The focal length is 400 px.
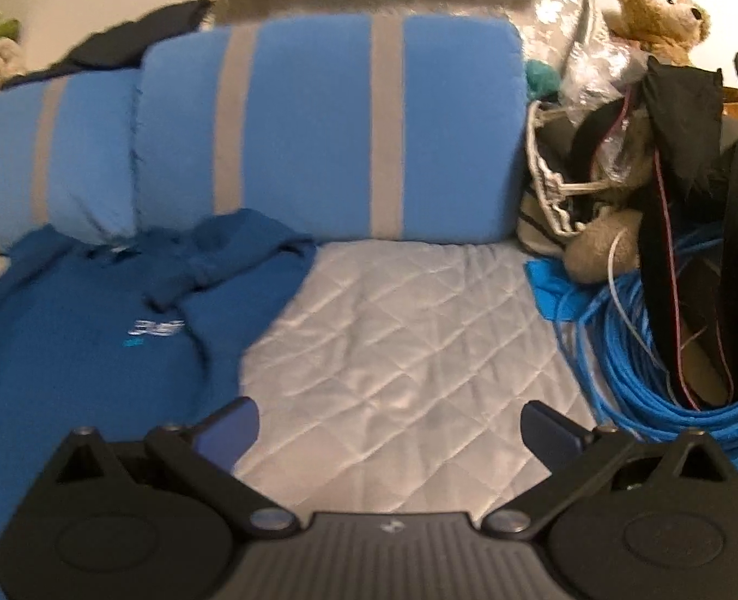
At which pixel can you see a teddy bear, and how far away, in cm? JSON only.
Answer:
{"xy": [658, 8], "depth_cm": 46.3}

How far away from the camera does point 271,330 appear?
16.31 inches

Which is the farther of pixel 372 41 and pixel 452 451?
pixel 372 41

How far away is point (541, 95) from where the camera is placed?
19.83 inches

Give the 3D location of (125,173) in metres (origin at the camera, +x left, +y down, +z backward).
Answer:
(0.395, -0.203, -0.549)

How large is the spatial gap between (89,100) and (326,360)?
0.601 meters

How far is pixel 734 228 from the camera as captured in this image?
0.262 m

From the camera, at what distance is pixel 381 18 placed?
47.1cm

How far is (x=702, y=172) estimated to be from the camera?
322 millimetres

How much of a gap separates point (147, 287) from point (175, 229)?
0.136 metres

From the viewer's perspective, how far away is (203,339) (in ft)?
1.204

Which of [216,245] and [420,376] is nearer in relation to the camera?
[420,376]

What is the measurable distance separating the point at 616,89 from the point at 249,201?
53.2 centimetres

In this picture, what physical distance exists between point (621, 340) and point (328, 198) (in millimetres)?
395

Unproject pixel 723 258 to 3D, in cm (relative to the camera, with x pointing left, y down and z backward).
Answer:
(-33.1, -4.1, -27.2)

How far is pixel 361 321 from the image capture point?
1.356ft

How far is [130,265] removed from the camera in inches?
19.50
